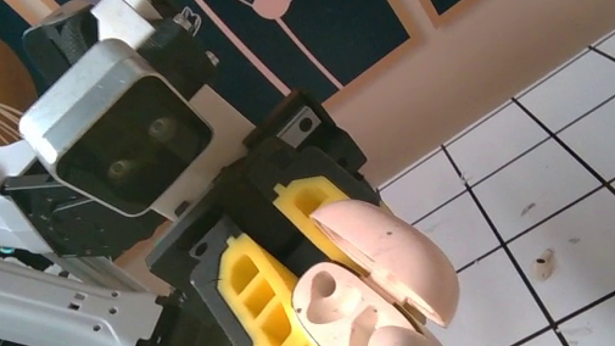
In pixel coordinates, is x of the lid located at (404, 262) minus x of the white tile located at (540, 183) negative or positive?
negative
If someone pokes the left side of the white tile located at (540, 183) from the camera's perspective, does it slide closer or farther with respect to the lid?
farther
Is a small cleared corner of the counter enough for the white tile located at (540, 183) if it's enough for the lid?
no
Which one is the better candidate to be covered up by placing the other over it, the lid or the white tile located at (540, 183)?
the lid
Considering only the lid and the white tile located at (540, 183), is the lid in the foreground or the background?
the foreground
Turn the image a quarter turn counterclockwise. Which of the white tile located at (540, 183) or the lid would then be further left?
the white tile
